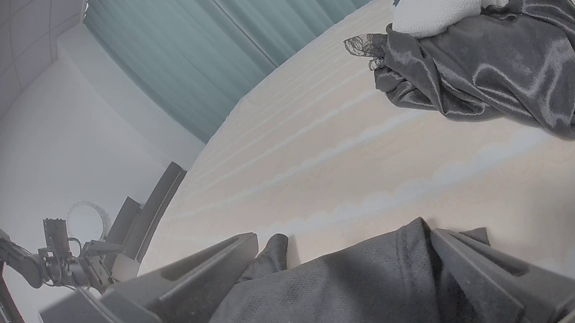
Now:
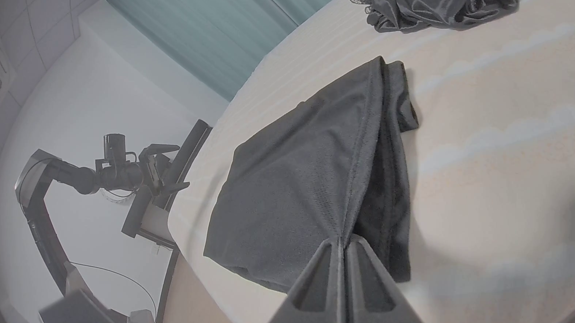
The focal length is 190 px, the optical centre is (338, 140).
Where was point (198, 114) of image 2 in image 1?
[172, 156]
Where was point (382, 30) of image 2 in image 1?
[404, 105]
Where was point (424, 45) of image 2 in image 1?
[508, 165]
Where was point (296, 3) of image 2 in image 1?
[276, 43]
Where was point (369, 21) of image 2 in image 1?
[379, 85]
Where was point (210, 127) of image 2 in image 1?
[183, 172]
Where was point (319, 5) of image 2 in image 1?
[300, 45]
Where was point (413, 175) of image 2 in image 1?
out of view
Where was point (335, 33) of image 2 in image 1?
[320, 88]
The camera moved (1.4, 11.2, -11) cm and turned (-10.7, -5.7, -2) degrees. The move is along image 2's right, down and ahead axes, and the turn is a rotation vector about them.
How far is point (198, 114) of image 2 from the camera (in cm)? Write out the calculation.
In image 1: (172, 156)
Lens distortion: too large to triangulate
Depth ≈ 212.9 cm
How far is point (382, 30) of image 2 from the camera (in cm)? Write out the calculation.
In image 1: (404, 105)
Lens distortion: too large to triangulate
Depth ≈ 27.5 cm
